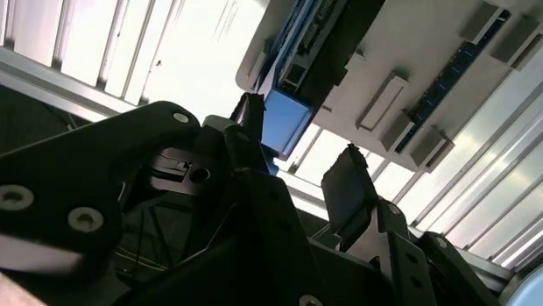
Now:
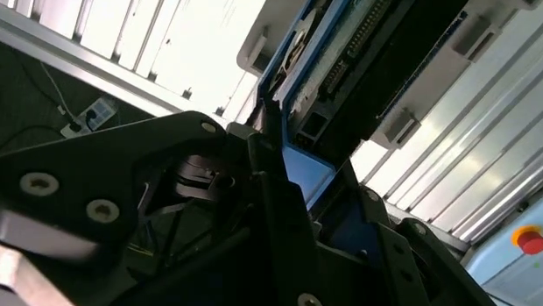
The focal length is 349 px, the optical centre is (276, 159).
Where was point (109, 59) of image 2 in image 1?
[94, 86]
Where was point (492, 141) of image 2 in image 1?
[541, 157]
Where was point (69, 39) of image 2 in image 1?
[48, 66]
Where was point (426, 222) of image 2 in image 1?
[461, 249]
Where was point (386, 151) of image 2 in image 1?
[414, 173]
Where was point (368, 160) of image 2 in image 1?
[394, 184]
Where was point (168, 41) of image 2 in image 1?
[159, 63]
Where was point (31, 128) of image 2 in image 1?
hidden
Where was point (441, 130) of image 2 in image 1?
[478, 147]
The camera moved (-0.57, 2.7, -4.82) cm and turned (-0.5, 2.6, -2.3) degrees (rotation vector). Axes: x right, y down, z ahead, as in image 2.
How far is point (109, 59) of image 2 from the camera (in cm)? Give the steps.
Same point in image 1: (94, 86)
Lens distortion: small
With the camera's turn undone = (94, 86) rotated by (0.5, -2.6, 2.3) degrees = (76, 73)
Disparity in x = 76 - 109 = -33 px
Pixels from centre = 76 - 276 = -200 px
Depth = (focal length · move right - pixels from centre · move ahead) / disparity = (349 · (-0.57) - (-200) · (-4.82)) / (-33) = (-198.93 - 964) / (-33) = -1162.93 / (-33) = 35.2 cm
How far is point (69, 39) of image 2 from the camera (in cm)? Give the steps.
Same point in image 1: (48, 66)
Lens distortion: small
With the camera's turn undone = (48, 66) rotated by (0.5, -2.6, 2.3) degrees = (28, 50)
Disparity in x = 28 - 69 = -41 px
Pixels from centre = 28 - 276 = -248 px
Depth = (focal length · move right - pixels from centre · move ahead) / disparity = (349 · (-0.57) - (-248) · (-4.82)) / (-41) = (-198.93 - 1195.36) / (-41) = -1394.29 / (-41) = 34.0 cm
